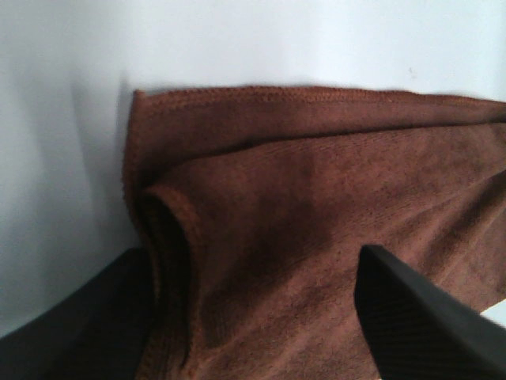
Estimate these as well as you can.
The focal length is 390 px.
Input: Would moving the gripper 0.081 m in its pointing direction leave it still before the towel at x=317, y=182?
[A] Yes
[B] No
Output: [B] No
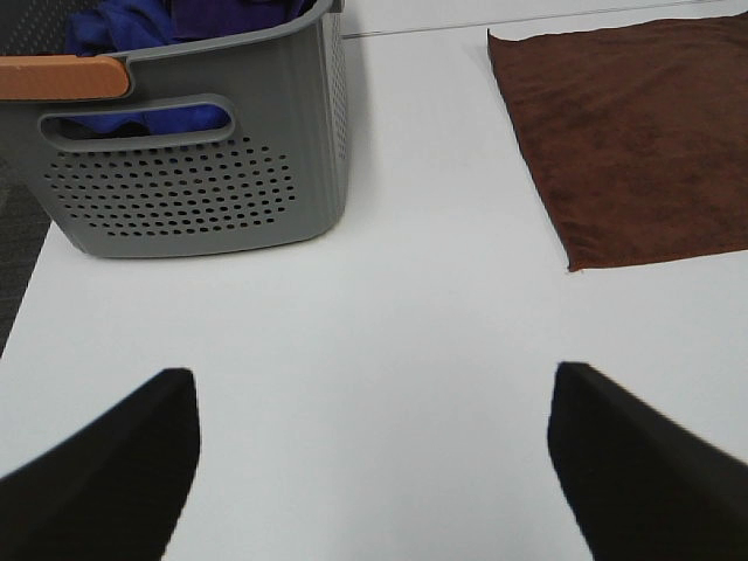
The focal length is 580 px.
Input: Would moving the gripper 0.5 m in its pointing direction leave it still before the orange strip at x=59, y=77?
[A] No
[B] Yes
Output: [A] No
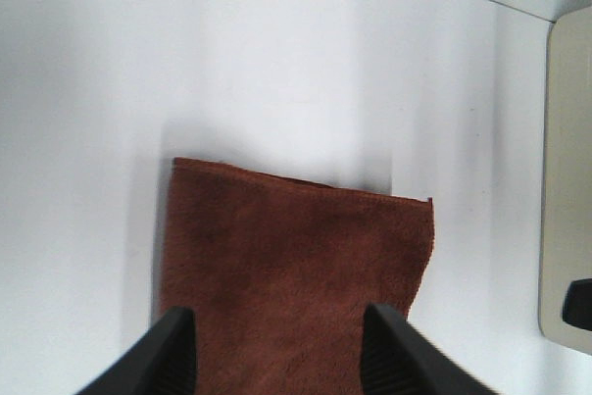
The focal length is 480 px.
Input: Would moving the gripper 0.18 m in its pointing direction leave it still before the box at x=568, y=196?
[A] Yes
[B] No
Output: [A] Yes
